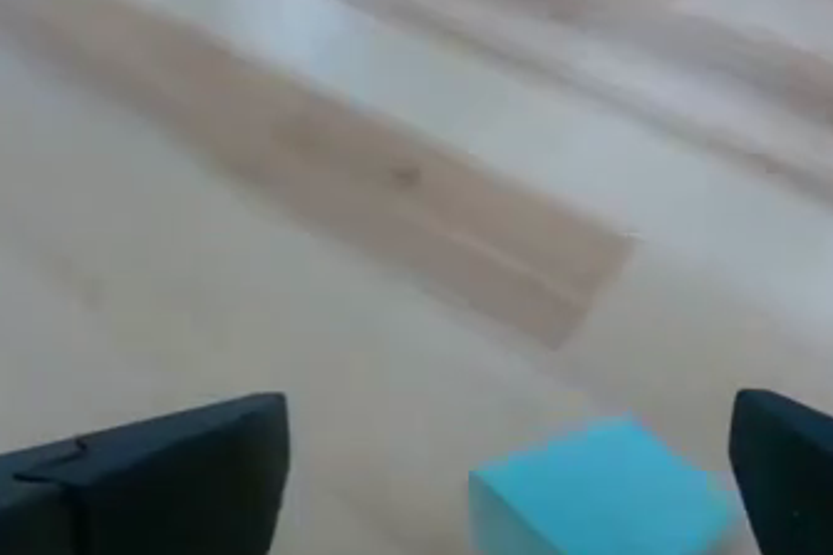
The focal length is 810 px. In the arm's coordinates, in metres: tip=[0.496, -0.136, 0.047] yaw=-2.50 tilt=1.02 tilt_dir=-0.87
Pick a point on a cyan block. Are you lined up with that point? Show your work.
Cyan block: pixel (603, 519)
Spot straight below the gripper: (516, 507)
Gap right in the image ~ 0.014 m
Gap up in the image ~ -0.002 m
Image right, in the arm's axes = (cos(yaw), sin(yaw)) = (cos(-2.50), sin(-2.50)) = (-0.801, -0.598)
Image up, in the arm's axes = (-sin(yaw), cos(yaw)) = (0.598, -0.801)
Move = gap right * image right + gap up * image up = 0.014 * (-0.801, -0.598) + (-0.002) * (0.598, -0.801) = (-0.012, -0.007) m
New position = tip + move = (0.496, -0.136) + (-0.012, -0.007) = (0.484, -0.143) m
Distance to move = sqrt((-0.012)**2 + (-0.007)**2) = 0.014 m
Lined up (within 0.02 m)? 0.014 < 0.02, so yes
